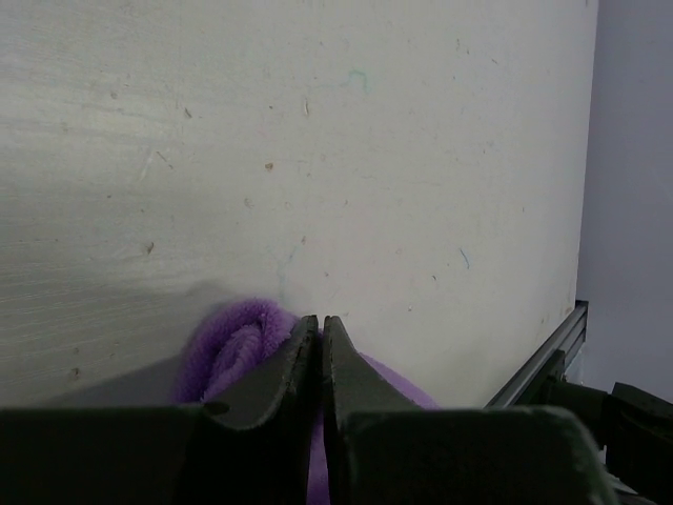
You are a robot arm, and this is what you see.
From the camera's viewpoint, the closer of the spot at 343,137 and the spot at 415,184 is the spot at 343,137.
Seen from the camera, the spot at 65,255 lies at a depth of 3.8 inches.
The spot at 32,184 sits 3.6 inches from the camera.
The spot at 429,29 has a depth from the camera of 8.6 inches.
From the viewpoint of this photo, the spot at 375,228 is 7.7 inches away.
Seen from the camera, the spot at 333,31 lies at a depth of 6.4 inches.
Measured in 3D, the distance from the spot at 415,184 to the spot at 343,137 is 2.5 inches.
